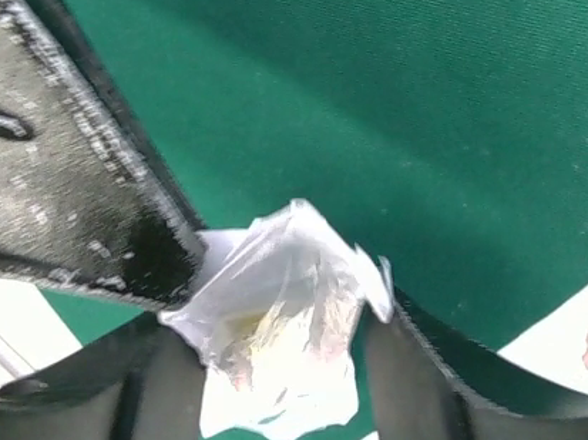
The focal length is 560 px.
**Find the distance between the spot at pixel (x=447, y=77) and the camera. Answer in metres. Number only.**
0.144

**Find the distance between the spot at pixel (x=338, y=134) and the spot at pixel (x=447, y=77). Answer in metres. Number only.**
0.035

**Looking at this photo, is the spot at pixel (x=43, y=269) farther from the camera than the spot at pixel (x=190, y=406)? Reply YES or NO.**
NO

**What's the distance to the spot at pixel (x=90, y=332) from the camera position in metres? Number only.**
0.243

**which one closer to camera, the spot at pixel (x=94, y=301) or the spot at pixel (x=182, y=332)?**
spot at pixel (x=182, y=332)

